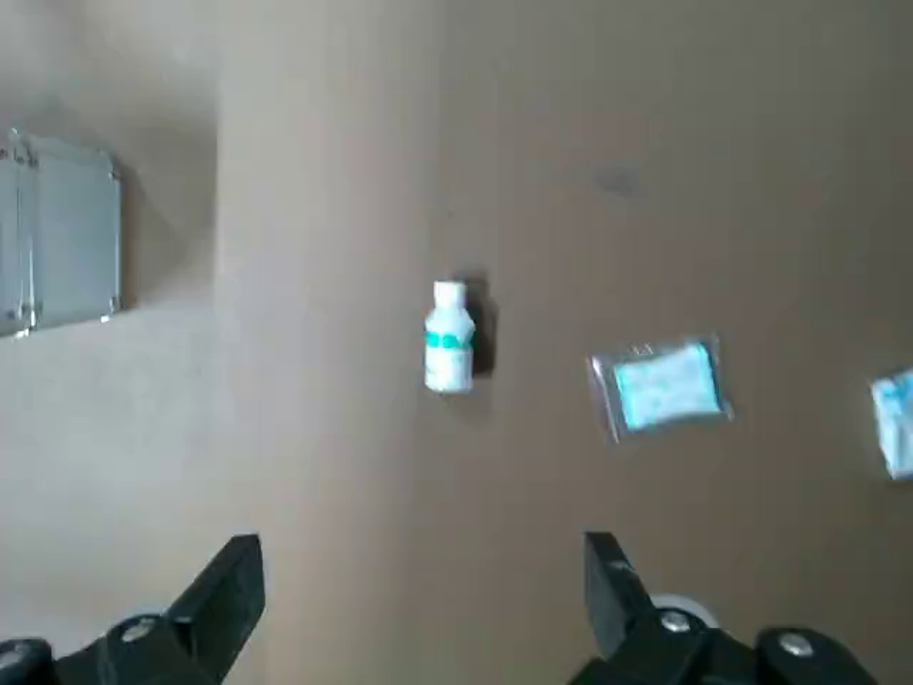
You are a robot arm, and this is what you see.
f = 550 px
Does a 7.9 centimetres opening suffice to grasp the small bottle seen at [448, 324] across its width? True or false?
true
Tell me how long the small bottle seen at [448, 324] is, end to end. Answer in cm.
10
